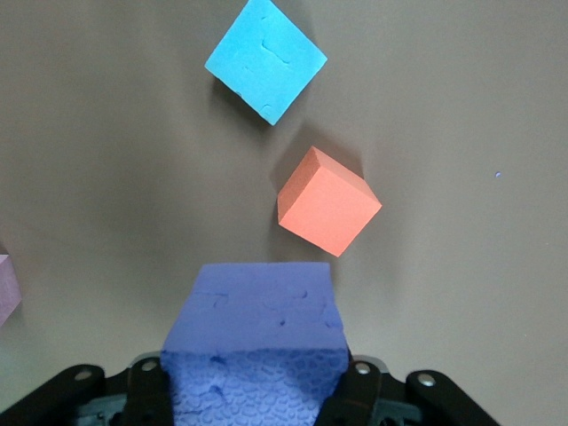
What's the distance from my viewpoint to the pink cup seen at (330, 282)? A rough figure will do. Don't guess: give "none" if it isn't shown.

none

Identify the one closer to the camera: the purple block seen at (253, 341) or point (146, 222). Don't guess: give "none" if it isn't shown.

the purple block seen at (253, 341)

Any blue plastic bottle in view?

no

